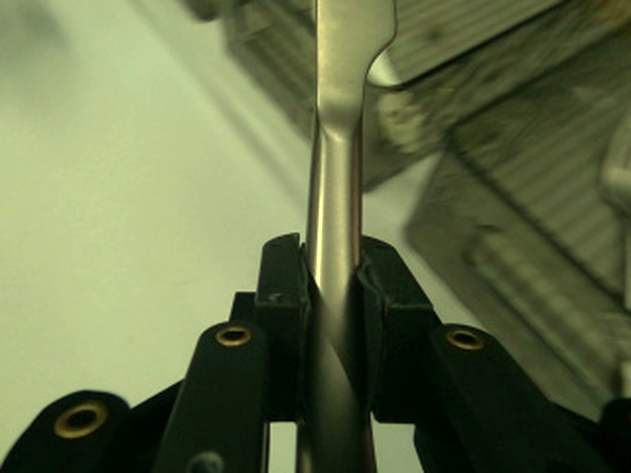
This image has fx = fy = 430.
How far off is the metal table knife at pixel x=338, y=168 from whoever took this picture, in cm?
11.5
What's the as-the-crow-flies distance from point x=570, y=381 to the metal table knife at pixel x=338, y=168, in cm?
13.4
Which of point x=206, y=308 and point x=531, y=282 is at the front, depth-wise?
point x=531, y=282
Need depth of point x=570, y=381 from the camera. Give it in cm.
17.5
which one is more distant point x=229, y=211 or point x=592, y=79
point x=592, y=79
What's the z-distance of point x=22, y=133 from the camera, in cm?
24.8
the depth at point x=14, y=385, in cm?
18.2
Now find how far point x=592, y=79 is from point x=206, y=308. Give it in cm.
28.1
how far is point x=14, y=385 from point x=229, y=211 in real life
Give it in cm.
12.9
